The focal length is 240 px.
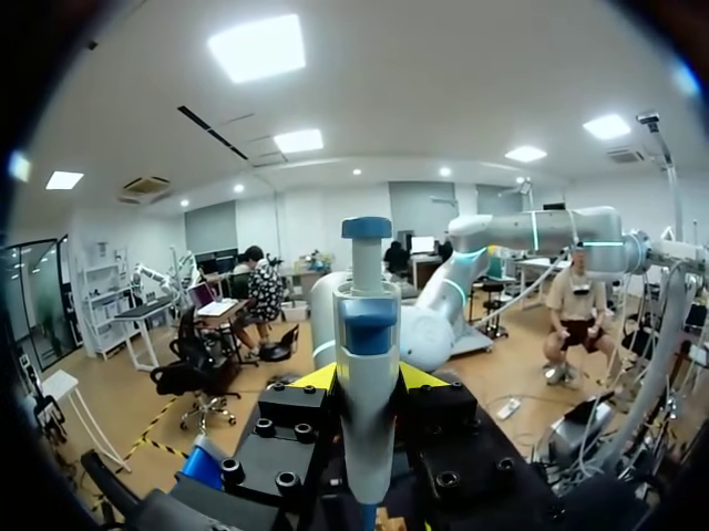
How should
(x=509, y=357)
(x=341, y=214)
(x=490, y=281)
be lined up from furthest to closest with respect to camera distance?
(x=341, y=214), (x=490, y=281), (x=509, y=357)

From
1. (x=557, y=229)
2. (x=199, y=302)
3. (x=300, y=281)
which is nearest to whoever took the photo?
(x=557, y=229)

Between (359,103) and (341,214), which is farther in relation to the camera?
(341,214)

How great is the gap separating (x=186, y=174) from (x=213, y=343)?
8.671 ft

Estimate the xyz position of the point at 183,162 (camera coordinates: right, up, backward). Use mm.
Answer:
(-2472, 1559, -2176)

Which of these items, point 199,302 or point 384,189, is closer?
point 199,302

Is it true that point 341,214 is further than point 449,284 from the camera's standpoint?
Yes

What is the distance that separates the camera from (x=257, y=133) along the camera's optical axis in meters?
2.178

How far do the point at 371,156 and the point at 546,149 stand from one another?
3071 millimetres

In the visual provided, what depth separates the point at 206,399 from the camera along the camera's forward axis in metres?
1.555

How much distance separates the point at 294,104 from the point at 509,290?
4.618 metres

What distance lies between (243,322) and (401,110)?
2.922 metres

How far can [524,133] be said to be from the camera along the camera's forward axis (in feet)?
7.369

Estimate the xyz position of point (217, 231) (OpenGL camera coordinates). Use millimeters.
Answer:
(-3674, 1121, -4929)

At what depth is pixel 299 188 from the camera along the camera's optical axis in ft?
16.038

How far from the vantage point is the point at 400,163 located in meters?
3.832

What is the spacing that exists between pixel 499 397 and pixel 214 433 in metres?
2.204

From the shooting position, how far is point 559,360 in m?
1.258

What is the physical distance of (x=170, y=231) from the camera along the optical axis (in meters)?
4.219

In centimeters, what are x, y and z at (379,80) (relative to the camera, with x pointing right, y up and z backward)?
(11.7, 171.3, -151.0)

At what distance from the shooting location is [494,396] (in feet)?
4.868

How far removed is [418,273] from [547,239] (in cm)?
488.4

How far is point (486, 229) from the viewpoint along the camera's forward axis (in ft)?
1.768
